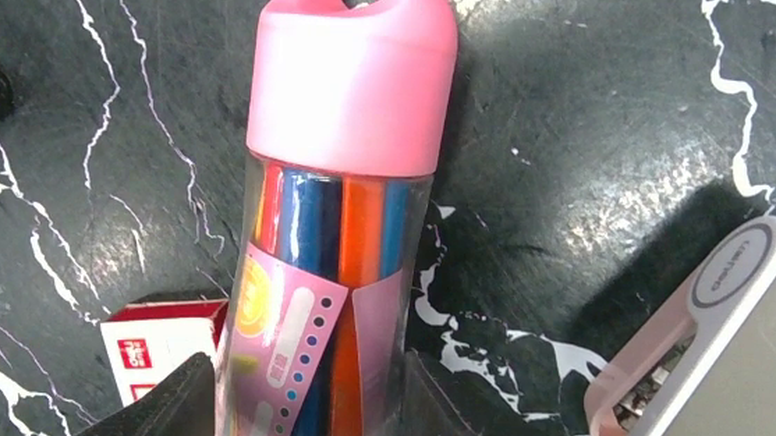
(1) What direction, left or right, puts the gripper in line with the red box seen at (153, 343)?
Solution: left
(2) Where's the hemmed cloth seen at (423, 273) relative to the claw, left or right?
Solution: I'd need a view that shows the hemmed cloth, and this one doesn't.
